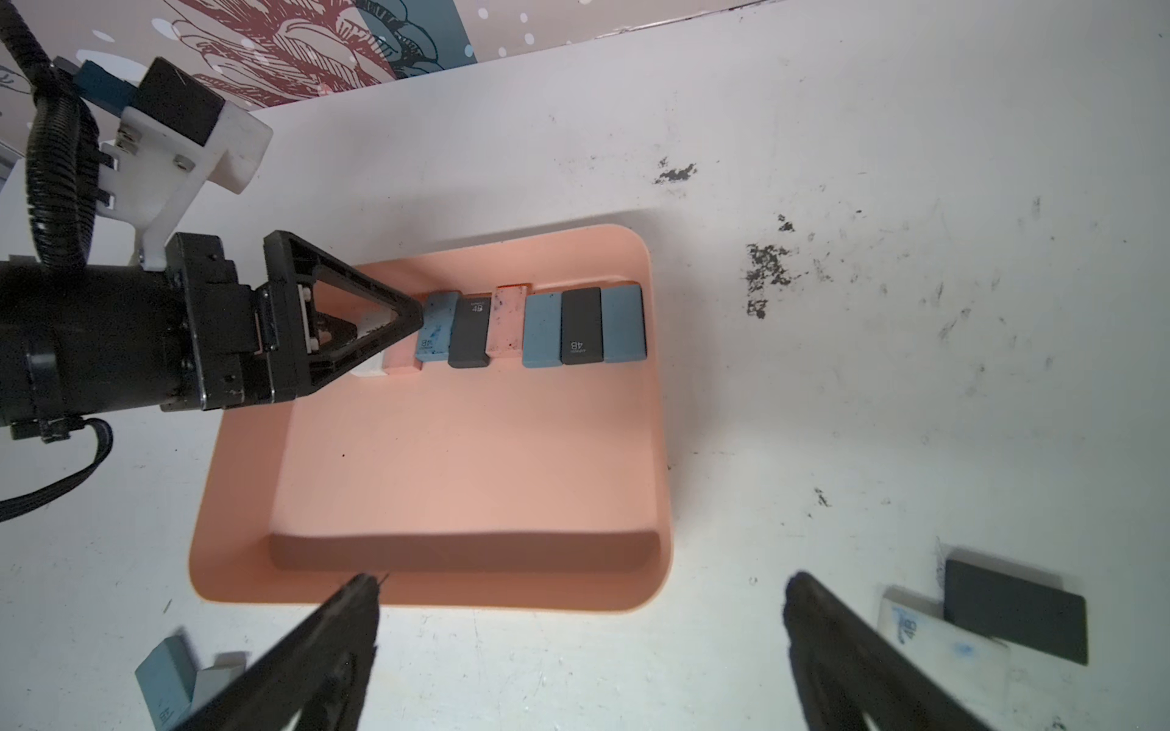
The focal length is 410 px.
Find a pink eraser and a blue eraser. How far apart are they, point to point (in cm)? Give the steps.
Pink eraser: pixel (506, 323), depth ≈ 26.7 cm
Blue eraser: pixel (623, 326), depth ≈ 24.8 cm
Offset in the image plane ≈ 7.4 cm
Depth offset = 26.7 − 24.8 = 1.9 cm
Total distance = √(offset in the image plane² + depth offset²) = √(7.4² + 1.9²) = 7.6 cm
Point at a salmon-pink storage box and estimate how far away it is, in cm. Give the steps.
Position in the image: (473, 483)
Edges: (223, 418), (662, 418)
Size in the image = 662 − 223 = 439 px
True size ≈ 27.1 cm
Distance = focal length × true size / size in the image = 410 × 27.1 / 439 = 25.3 cm
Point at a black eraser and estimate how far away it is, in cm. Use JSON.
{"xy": [997, 605], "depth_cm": 17.6}
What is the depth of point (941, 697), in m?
0.062
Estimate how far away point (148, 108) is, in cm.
17.1
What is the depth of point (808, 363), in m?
0.230
